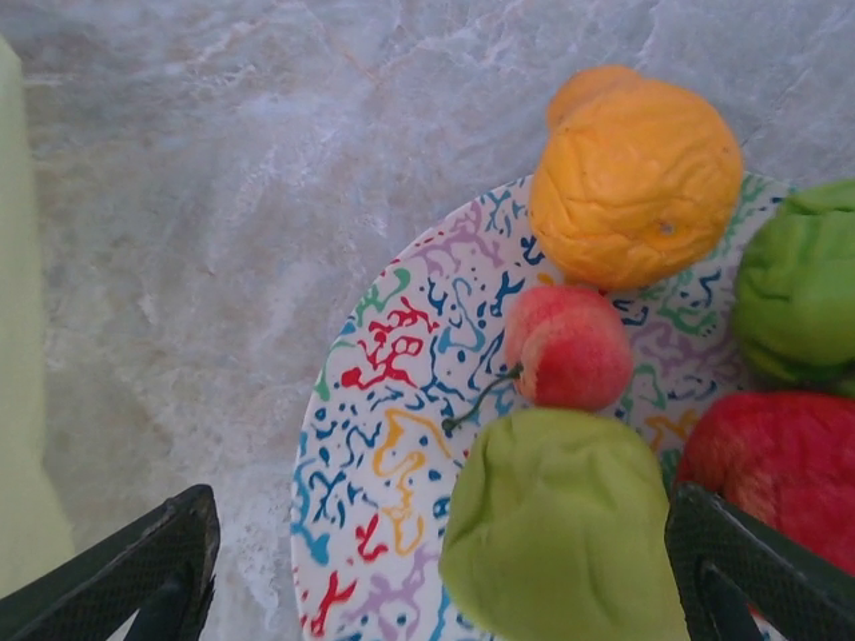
Prompt: Which direction on screen, down or up, brings the green fruit at pixel column 802, row 286 to the green pear?
Response: Down

Prompt: If you use the green fruit at pixel column 802, row 286 as a reference, is the green pear on the left or the right in the photo?
Response: Left

Prompt: Looking at this photo, which direction (right or left) should the gripper shift to avoid the speckled plate at pixel column 401, row 401?
Response: Right

Prompt: In this wrist-camera shot, is the small red apple to the right or the left of the green fruit at pixel column 802, row 286?
Response: Left

Prompt: If the robot picked up the speckled plate at pixel column 401, row 401 and set it down at the green pear, would the object move farther from the camera or closer to the camera?
Response: Closer

Prompt: Relative to the photo, should the speckled plate at pixel column 401, row 401 be pushed down or up so it arrives at the green pear?
Response: Down

Prompt: To head to the green pear, should the small red apple move down or up in the image?
Response: Down

